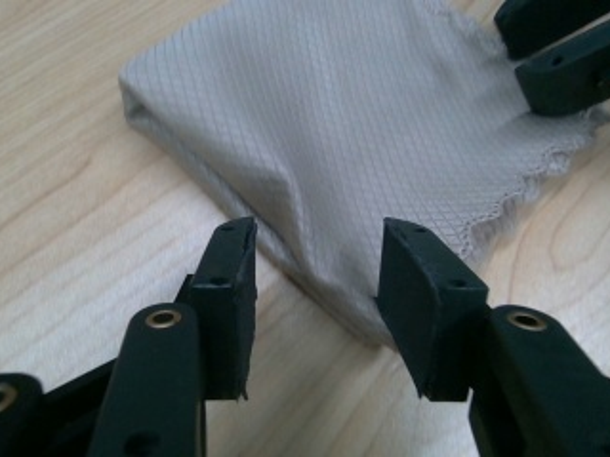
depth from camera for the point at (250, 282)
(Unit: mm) 83 mm
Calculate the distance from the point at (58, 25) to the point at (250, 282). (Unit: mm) 151 mm
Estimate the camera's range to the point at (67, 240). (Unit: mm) 122 mm
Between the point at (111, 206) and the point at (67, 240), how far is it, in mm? 17 mm
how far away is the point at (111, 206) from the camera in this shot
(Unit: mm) 128 mm
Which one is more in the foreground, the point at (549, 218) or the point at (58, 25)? The point at (549, 218)
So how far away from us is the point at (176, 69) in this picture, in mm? 132 mm
